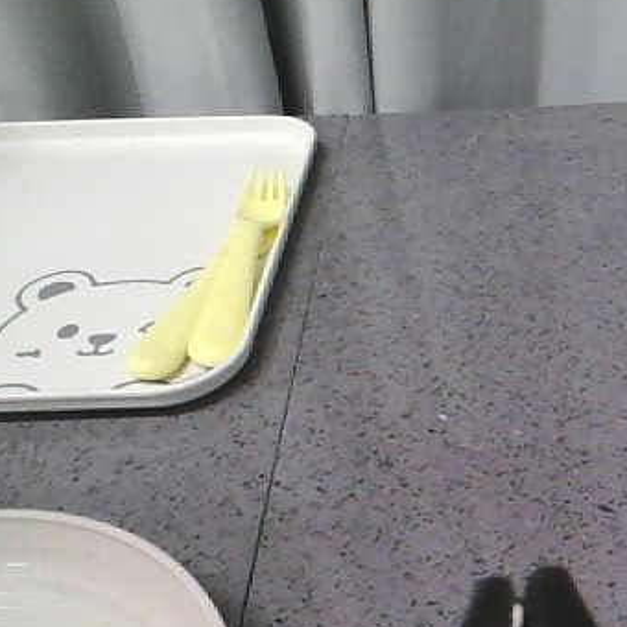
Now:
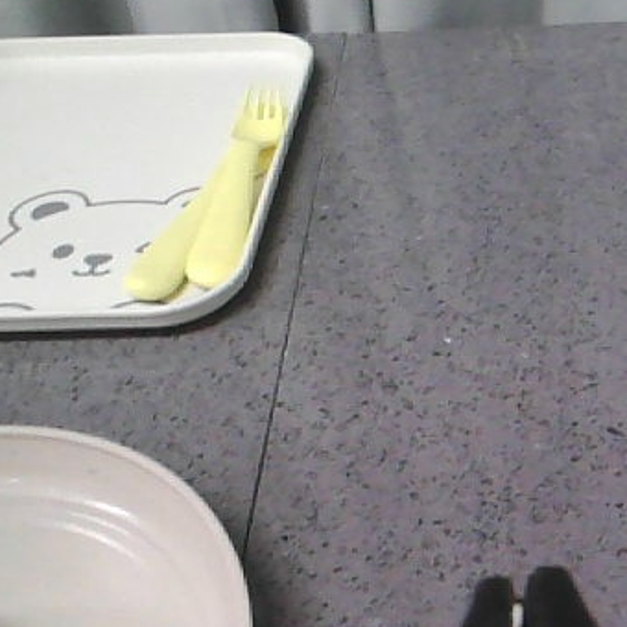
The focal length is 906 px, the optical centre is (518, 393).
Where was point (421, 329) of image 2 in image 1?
[417, 406]
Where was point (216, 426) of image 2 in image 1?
[214, 507]
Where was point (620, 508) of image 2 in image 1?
[612, 587]
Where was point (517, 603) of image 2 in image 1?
on the gripper
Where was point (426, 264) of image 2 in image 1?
[422, 342]
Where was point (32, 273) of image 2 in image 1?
[37, 354]
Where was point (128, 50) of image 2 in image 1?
[135, 133]
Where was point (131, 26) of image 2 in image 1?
[140, 106]
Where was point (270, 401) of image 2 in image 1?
[267, 480]
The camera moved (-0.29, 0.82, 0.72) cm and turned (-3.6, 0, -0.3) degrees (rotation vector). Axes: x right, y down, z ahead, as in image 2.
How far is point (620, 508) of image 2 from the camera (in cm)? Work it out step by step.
Same point in image 1: (612, 587)
Lens distortion: small
Corrected for the turn = (612, 587) rotated by (3.6, 0, 0.3) degrees = (610, 529)
Disparity in y = 529 − 508 = 21 px
Pixels from centre = 529 − 393 = 136 px
Depth = (focal length × move down − pixels from centre × move ahead) ÷ disparity = (906 × 0.82 − 136 × 0.72) ÷ 21 = (742.92 − 97.92) ÷ 21 = 645 ÷ 21 = 30.7 cm
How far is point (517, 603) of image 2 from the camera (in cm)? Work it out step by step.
Same point in image 1: it moves with the camera, so can't triangulate
Depth ≈ 10.6 cm
